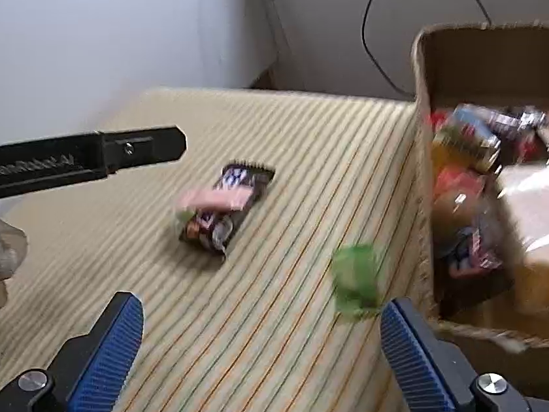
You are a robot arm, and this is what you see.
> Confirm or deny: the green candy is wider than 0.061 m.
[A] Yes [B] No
[B]
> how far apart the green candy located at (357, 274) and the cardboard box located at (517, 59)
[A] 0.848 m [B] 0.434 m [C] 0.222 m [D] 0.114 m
[C]
